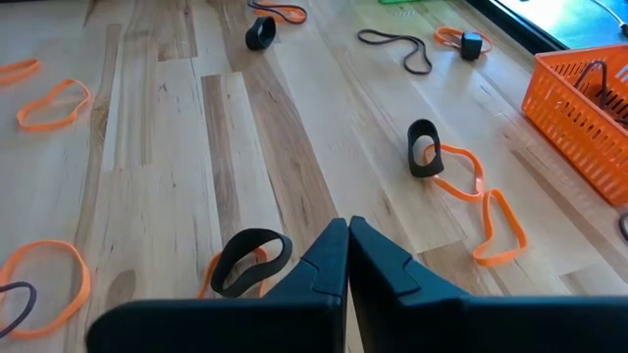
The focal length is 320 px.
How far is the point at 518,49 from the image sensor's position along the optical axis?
40.7 cm

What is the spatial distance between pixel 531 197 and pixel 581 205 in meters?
0.04

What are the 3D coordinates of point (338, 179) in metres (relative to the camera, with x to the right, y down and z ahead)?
(0.014, 0.003, 0.265)

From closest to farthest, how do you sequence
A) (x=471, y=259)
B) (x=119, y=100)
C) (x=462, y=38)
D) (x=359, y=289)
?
(x=359, y=289), (x=471, y=259), (x=119, y=100), (x=462, y=38)

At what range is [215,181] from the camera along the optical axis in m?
0.26

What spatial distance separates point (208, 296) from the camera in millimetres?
202

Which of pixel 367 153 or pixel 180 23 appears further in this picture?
pixel 180 23

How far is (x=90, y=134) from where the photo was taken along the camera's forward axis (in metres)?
0.28

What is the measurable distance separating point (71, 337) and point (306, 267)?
19.9cm

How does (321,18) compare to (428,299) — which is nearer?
(428,299)

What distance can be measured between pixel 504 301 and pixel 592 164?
314 millimetres

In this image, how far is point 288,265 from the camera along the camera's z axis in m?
0.22

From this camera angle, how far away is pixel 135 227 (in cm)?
22.9

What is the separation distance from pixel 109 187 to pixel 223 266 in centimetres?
12.6

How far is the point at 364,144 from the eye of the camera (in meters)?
0.29

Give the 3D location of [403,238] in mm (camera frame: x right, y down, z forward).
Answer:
(61, 46, 234)

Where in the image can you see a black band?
(253, 260)

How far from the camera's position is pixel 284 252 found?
0.19 m
